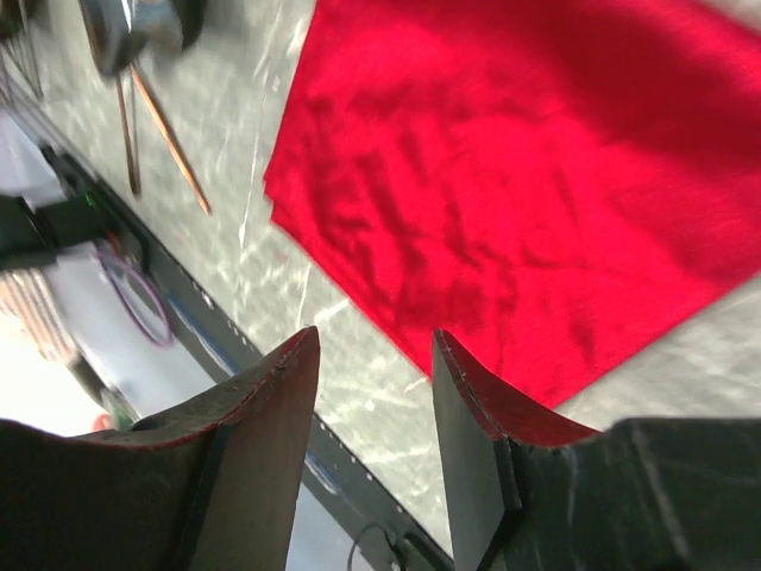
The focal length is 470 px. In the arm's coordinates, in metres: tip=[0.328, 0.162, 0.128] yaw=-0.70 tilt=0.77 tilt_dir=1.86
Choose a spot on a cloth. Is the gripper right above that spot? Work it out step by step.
Cloth: pixel (524, 177)
Spot straight below the gripper: (527, 236)
Error right in the picture ≈ -0.004 m
Error up in the picture ≈ 0.028 m
Picture right, in the arm's axes = (cos(yaw), sin(yaw)) = (cos(-0.70), sin(-0.70)) = (0.765, -0.644)
Picture up, in the arm's axes = (-sin(yaw), cos(yaw)) = (0.644, 0.765)
Move = error right × picture right + error up × picture up = -0.004 × (0.765, -0.644) + 0.028 × (0.644, 0.765) = (0.015, 0.024) m
New position = tip + move = (0.328, 0.162) + (0.015, 0.024) = (0.343, 0.186) m
Length of the move = √(0.015² + 0.024²) = 0.028 m
Lined up (within 0.02 m)? 0.028 ≥ 0.02, so no
